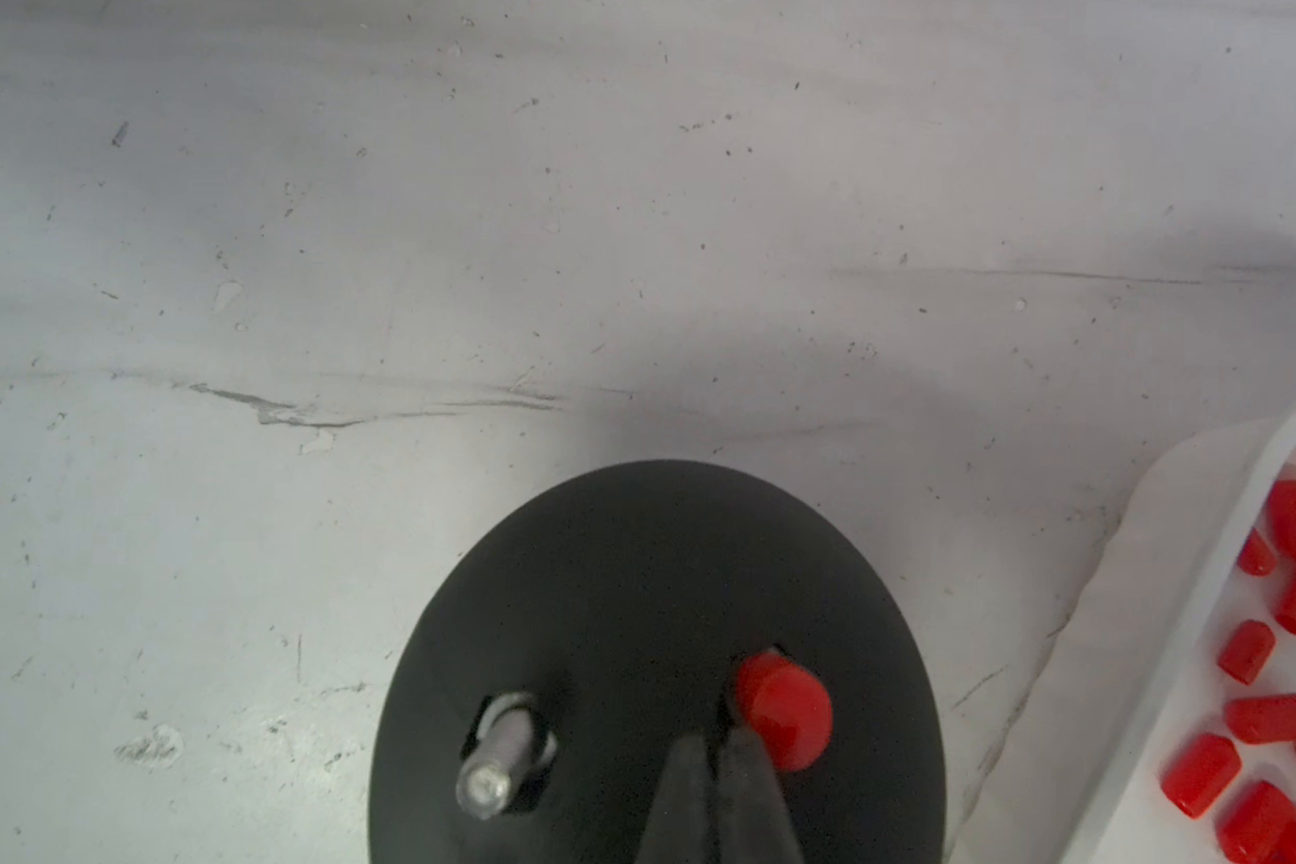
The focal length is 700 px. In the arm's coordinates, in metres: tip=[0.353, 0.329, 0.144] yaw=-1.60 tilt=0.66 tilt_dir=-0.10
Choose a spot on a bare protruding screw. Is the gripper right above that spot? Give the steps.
Bare protruding screw: at (502, 754)
Where the gripper would land: (690, 633)
Offset right in the image ≈ -0.029 m
Offset up in the image ≈ 0.001 m
Image right, in the arm's axes = (cos(yaw), sin(yaw)) = (cos(-1.60), sin(-1.60)) = (-0.029, -1.000)
Image up, in the arm's axes = (-sin(yaw), cos(yaw)) = (1.000, -0.029)
Move = offset right * image right + offset up * image up = -0.029 * (-0.029, -1.000) + 0.001 * (1.000, -0.029) = (0.002, 0.029) m
New position = tip + move = (0.353, 0.329) + (0.002, 0.029) = (0.355, 0.358) m
Length of the move = sqrt(0.002^2 + 0.029^2) = 0.029 m
Lined up (within 0.02 m)? 0.029 >= 0.02, so no
